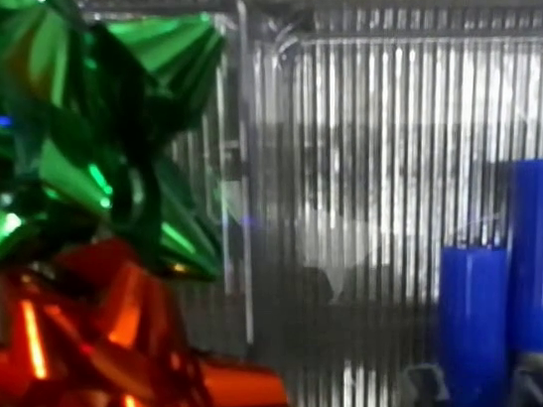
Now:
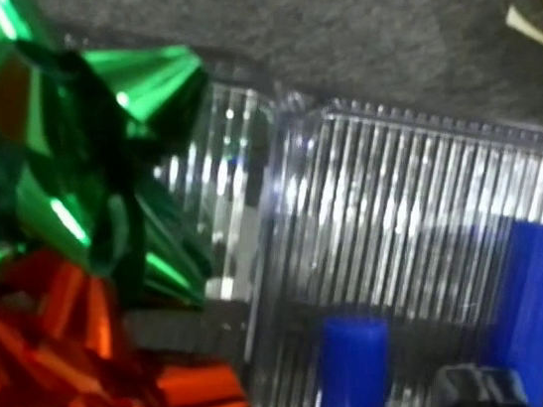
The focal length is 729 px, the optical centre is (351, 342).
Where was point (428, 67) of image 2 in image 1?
out of view
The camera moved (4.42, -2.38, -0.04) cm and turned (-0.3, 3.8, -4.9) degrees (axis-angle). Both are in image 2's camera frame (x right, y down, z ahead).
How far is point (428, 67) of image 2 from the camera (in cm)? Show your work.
Match in image 1: out of view, so can't triangulate
Estimated depth: about 17.6 cm
